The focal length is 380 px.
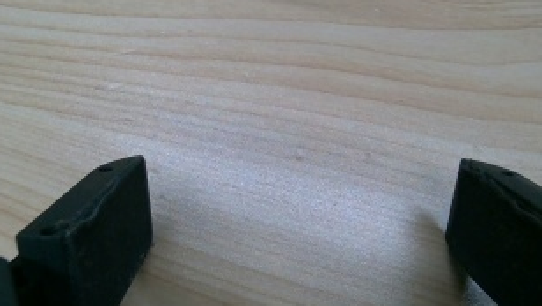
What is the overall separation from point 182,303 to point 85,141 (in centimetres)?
5.8

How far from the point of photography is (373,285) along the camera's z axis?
9.6 cm

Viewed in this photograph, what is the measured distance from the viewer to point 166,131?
11.7cm

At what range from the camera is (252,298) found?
9.4 cm

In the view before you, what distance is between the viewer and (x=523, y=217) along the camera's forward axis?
6.7 centimetres

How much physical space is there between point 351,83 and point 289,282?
6.7 cm

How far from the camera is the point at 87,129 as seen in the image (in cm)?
11.8

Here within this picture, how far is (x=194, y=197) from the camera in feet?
0.351

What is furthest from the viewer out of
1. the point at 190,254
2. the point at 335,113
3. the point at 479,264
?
the point at 335,113

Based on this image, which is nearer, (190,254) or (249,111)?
(190,254)

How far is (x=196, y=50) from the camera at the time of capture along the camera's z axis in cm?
13.3

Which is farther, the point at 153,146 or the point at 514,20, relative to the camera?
the point at 514,20

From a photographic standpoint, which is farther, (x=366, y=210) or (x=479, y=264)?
(x=366, y=210)

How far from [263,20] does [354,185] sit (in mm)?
71

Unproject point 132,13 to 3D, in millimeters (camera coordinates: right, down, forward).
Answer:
(-51, -51, 142)

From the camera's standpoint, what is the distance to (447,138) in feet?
0.384

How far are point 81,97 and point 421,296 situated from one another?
116 mm

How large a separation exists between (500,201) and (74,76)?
127mm

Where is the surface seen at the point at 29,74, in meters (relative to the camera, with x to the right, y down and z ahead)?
(-0.081, -0.026, 0.128)

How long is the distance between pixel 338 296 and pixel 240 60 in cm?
8.1

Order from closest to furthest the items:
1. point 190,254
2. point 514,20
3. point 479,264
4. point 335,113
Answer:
point 479,264
point 190,254
point 335,113
point 514,20

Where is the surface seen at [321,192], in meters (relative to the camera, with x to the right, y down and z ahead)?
(0.014, 0.011, 0.108)

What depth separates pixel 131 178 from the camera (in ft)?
0.261
